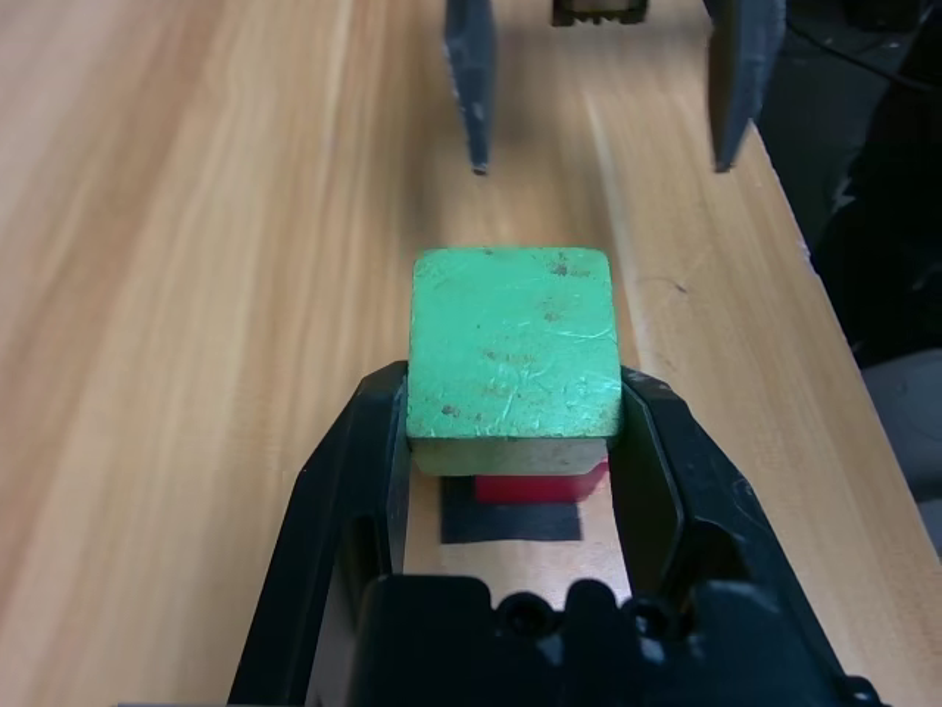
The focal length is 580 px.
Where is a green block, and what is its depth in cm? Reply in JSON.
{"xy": [515, 368], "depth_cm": 10.8}
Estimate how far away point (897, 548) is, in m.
0.194
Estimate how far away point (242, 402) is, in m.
0.216
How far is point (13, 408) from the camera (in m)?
0.211
